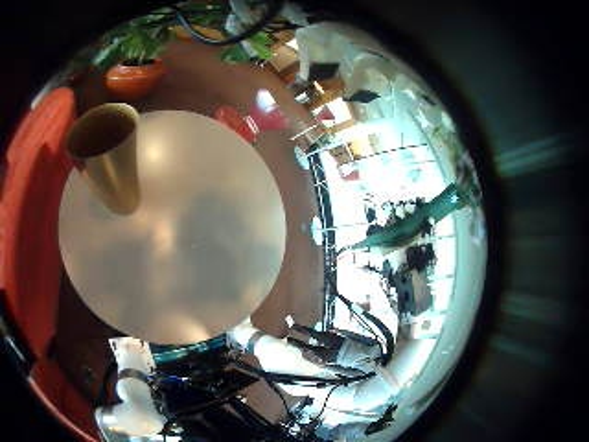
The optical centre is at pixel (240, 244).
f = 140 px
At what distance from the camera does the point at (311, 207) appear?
2748 mm

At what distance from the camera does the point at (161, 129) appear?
354 mm

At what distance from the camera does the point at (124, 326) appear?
274 mm

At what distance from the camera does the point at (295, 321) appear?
2069 mm

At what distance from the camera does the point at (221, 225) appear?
490 mm

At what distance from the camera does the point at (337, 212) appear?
2762 mm

